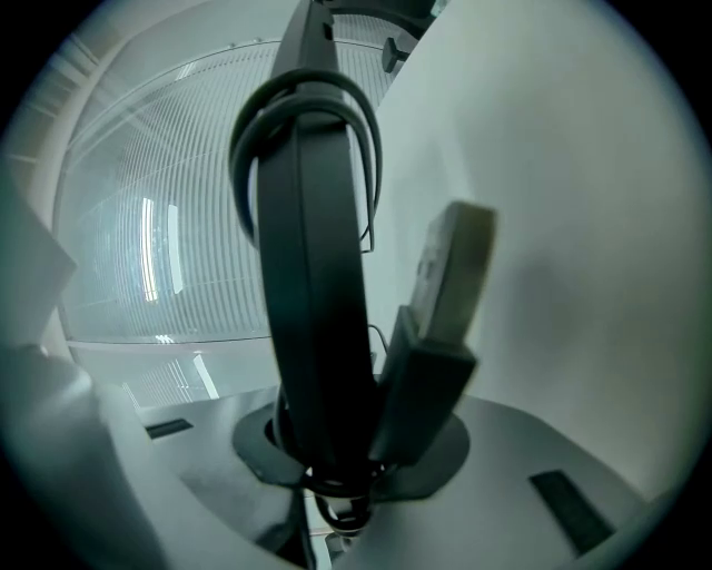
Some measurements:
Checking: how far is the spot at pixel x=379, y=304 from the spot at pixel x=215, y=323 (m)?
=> ~0.436 m
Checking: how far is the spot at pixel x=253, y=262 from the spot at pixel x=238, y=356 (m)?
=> ~0.271 m
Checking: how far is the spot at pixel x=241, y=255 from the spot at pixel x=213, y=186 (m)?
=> ~0.198 m
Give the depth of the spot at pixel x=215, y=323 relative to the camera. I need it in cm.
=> ~36.8 cm
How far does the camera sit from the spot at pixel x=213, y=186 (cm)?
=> ~30.2 cm
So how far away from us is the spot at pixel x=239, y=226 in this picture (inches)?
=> ~13.5 in
